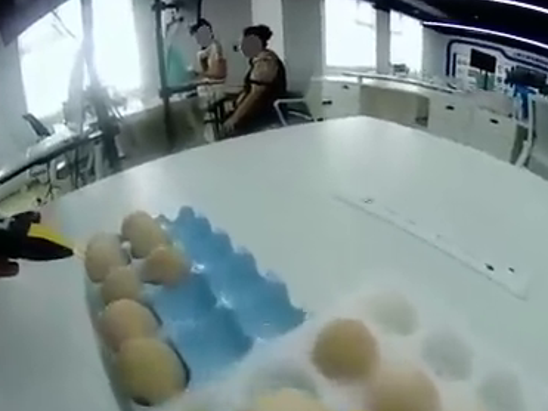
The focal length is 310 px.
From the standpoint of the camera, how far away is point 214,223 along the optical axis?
409 mm

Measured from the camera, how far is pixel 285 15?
3.729 m

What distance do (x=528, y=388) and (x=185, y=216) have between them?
1.282 feet

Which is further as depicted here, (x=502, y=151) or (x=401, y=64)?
(x=401, y=64)

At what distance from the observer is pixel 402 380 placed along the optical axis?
142 mm

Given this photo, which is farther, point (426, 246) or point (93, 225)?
point (93, 225)

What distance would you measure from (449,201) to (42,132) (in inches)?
94.20

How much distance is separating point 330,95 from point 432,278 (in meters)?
3.344

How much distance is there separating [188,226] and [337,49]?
5426mm

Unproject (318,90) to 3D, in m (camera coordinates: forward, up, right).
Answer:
(3.412, 1.342, 0.489)

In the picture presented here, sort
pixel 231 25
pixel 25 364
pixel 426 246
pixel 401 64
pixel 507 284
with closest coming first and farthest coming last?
1. pixel 25 364
2. pixel 507 284
3. pixel 426 246
4. pixel 231 25
5. pixel 401 64

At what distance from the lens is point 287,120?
7.349ft

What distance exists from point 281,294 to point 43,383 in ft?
0.760

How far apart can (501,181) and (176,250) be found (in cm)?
66.7

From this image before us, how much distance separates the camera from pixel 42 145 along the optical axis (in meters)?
0.694

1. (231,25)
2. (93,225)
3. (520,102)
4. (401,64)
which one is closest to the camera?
(93,225)

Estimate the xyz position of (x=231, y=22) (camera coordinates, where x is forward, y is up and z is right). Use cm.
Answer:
(410.3, 280.4, -64.0)

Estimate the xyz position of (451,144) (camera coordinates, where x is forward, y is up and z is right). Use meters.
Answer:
(0.807, 0.207, 0.513)

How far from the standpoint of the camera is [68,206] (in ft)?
1.766

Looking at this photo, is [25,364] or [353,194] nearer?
[25,364]

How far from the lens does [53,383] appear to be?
7.32 inches

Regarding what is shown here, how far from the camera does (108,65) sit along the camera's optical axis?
3.503 m

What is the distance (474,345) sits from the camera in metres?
0.174
